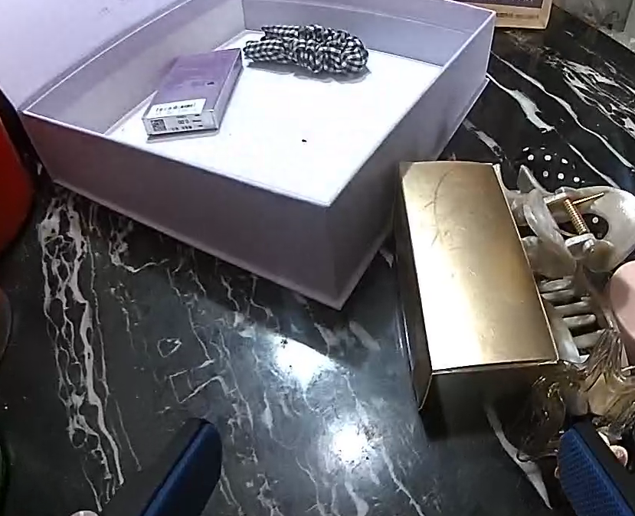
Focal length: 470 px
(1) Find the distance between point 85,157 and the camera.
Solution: 22.8 cm.
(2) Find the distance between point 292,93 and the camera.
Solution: 30.8 cm.
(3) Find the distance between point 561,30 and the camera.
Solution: 38.4 cm.
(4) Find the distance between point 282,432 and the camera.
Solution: 16.8 cm.
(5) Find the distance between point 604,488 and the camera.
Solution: 7.4 cm.
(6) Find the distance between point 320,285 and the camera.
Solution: 19.6 cm.
